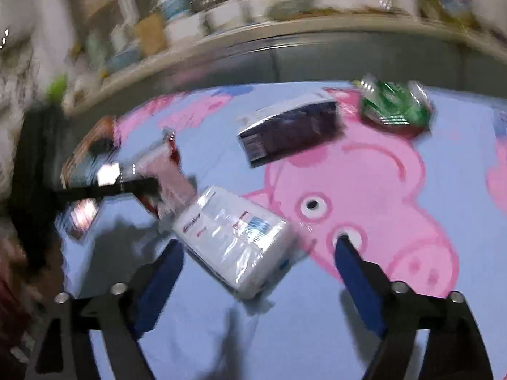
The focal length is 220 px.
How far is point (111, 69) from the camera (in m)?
1.07
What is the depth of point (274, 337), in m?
0.14
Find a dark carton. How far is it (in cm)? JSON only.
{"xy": [289, 133], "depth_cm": 25.6}
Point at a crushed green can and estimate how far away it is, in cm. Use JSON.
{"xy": [396, 106], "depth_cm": 24.5}
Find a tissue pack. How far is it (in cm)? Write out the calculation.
Position in the image: (233, 234)
Opposite edges: (206, 268), (262, 206)
Apparent size = √((262 − 206)² + (268 − 206)²) = 84 px
Physical size ≈ 6.5 cm
Distance from the camera = focal length × physical size ÷ apparent size = 220 × 6.5 ÷ 84 = 17.0 cm
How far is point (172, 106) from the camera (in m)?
0.58
